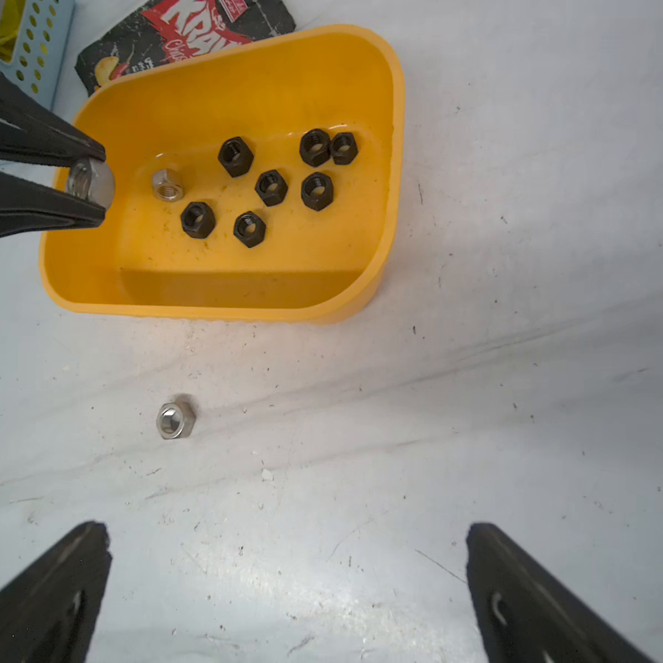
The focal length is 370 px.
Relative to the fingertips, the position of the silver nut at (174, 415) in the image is higher.
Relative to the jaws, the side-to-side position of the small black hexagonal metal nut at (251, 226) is 2.9 centimeters left.
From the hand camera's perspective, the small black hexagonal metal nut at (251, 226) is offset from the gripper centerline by 2.9 centimeters up.
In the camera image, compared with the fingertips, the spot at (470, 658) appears lower.
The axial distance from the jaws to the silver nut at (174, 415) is 15.4 centimeters.
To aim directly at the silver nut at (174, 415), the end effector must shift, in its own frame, down.
